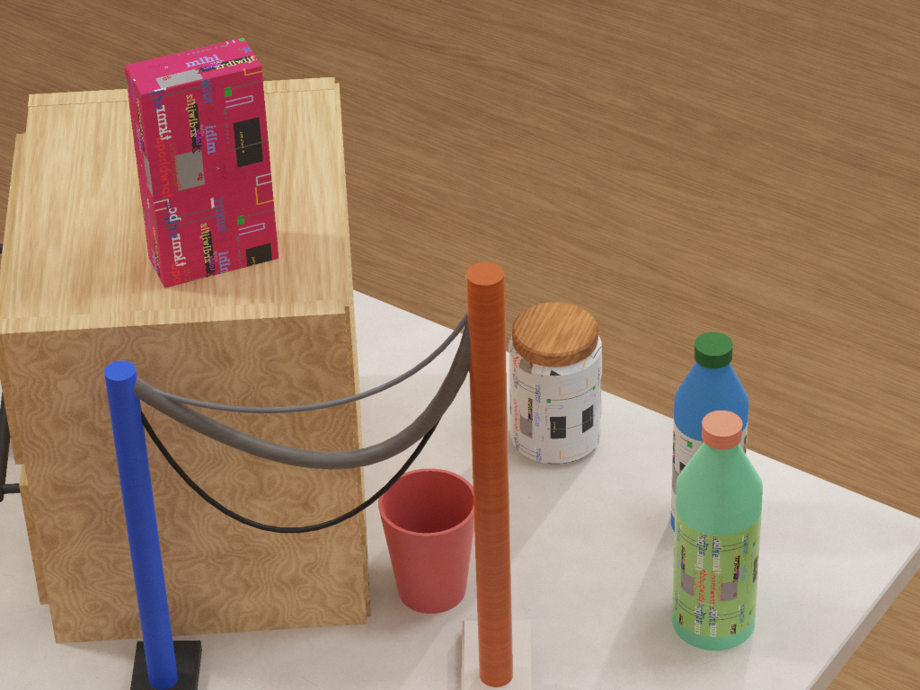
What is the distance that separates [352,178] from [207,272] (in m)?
1.689

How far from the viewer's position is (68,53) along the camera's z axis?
154.21 inches

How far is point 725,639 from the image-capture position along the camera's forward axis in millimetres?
2098

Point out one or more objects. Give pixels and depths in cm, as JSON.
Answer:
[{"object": "jar", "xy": [555, 383], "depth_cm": 221.5}, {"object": "box", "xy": [203, 161], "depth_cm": 191.3}]

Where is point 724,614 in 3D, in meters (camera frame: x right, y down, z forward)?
(0.206, 0.210, 2.080)

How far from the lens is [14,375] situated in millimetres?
1956

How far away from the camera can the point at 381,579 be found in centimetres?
217.7

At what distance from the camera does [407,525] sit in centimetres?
215.4

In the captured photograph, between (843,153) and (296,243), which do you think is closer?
(296,243)

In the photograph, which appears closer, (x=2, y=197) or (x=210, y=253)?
(x=210, y=253)

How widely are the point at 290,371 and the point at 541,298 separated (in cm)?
148.6

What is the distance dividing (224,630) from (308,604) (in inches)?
2.86

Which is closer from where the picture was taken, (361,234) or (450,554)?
(450,554)

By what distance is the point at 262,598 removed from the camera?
2114mm

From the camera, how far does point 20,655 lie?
212.2 cm

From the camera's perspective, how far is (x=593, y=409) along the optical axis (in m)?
2.254

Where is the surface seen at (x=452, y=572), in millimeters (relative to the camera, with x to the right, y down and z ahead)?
(-6, 180, 2116)

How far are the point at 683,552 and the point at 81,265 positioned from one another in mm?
508
